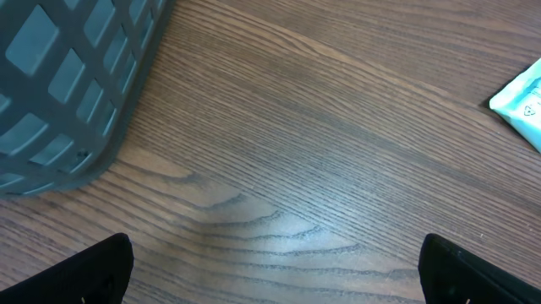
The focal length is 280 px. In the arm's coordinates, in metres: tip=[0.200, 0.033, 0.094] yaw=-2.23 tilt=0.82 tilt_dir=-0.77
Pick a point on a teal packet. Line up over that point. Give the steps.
Teal packet: pixel (516, 102)
Where the gripper would land: (253, 251)
Offset right in the picture ≈ 0.235 m
Offset up in the picture ≈ 0.129 m
Picture right, in the arm's axes = (cos(yaw), sin(yaw)) = (cos(-2.23), sin(-2.23)) = (-0.612, -0.790)
Picture up, in the arm's axes = (-sin(yaw), cos(yaw)) = (0.790, -0.612)
Move = offset right × picture right + offset up × picture up = 0.235 × (-0.612, -0.790) + 0.129 × (0.790, -0.612) = (-0.042, -0.265) m
New position = tip + move = (0.200, 0.033) + (-0.042, -0.265) = (0.158, -0.232) m
Length of the move = √((-0.042)² + (-0.265)²) = 0.268 m
Lined up to begin with (within 0.02 m)? 0.268 ≥ 0.02, so no
